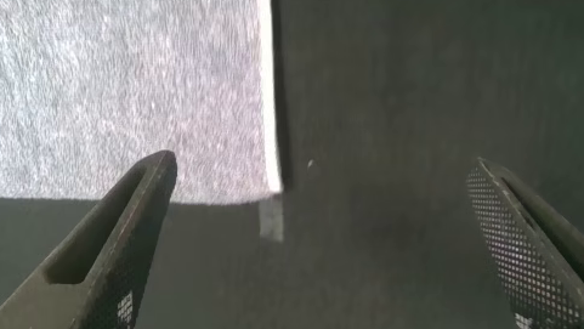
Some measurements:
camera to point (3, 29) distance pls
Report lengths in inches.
8.7 inches
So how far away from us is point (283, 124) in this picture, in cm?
21.9 centimetres
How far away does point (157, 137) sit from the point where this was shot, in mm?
225 millimetres
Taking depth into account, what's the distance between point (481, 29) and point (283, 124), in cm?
11.0 centimetres
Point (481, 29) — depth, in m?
0.198 metres
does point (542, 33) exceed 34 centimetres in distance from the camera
nope
